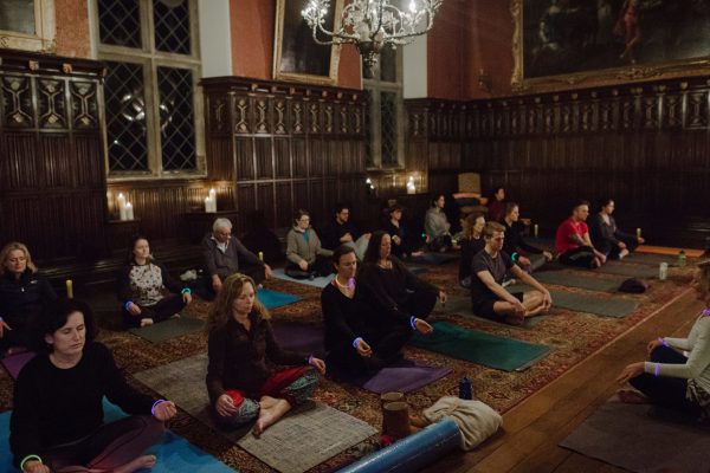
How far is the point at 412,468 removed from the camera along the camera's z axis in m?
3.01

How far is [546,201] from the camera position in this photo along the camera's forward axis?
38.5ft

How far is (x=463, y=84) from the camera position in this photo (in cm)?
1276

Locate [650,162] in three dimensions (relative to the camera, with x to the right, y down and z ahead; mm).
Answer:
(5139, -1287, 10359)

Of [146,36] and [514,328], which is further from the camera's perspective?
[146,36]

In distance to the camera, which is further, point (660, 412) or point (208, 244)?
point (208, 244)

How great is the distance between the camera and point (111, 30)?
26.1 feet

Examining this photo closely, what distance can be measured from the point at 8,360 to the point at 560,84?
10009 millimetres

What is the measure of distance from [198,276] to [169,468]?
4.98 meters

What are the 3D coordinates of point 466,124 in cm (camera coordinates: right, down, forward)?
(240, -240, 1278)

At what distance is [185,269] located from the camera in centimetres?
837

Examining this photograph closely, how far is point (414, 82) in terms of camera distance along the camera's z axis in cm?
1200

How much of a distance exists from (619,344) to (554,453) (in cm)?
215

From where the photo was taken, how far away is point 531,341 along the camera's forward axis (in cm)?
516

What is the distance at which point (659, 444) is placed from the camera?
324 cm

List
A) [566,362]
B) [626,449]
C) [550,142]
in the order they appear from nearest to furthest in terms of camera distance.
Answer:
[626,449]
[566,362]
[550,142]

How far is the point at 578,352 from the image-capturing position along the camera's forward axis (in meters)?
4.82

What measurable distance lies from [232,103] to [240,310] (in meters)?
5.83

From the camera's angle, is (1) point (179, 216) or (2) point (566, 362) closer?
(2) point (566, 362)

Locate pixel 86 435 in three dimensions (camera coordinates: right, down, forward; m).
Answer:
(-1.30, 0.97, 2.89)

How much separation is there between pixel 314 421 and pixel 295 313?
8.67ft

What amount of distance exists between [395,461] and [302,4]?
26.2 ft

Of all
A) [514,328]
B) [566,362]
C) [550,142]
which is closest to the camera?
[566,362]
